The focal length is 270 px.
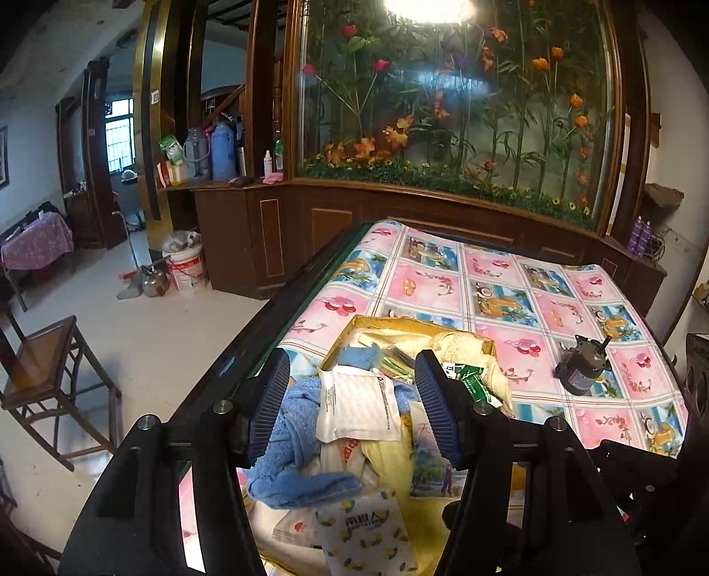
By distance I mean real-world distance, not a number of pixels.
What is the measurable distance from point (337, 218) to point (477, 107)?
37.51 inches

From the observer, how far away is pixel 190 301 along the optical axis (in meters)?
1.62

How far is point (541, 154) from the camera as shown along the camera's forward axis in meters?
1.04

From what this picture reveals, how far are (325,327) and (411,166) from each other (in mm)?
1182

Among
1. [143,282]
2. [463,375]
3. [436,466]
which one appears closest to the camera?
[436,466]

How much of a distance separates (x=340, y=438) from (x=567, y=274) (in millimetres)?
700

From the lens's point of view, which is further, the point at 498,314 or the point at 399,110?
the point at 399,110

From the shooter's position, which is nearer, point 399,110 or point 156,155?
point 399,110

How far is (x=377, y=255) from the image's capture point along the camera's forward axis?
0.54 m

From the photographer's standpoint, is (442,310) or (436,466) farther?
(442,310)

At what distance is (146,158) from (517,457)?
7.606ft

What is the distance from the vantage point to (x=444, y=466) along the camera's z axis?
0.16 m

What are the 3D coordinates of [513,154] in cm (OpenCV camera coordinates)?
(82.7, -69.0, 108.8)

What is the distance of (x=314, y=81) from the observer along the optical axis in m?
1.13

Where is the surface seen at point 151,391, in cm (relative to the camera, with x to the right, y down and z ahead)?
(-97.4, 49.5, 100.7)

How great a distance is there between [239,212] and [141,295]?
1.11 meters

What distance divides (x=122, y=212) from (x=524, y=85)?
4.26 m

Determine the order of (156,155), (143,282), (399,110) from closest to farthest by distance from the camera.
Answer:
(399,110) → (156,155) → (143,282)

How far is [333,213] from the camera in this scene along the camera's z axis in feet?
4.66

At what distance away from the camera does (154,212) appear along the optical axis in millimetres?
1664

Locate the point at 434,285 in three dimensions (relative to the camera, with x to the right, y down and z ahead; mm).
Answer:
(153, -9, 488)

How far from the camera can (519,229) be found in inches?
46.58

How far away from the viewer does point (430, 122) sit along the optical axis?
43.72 inches
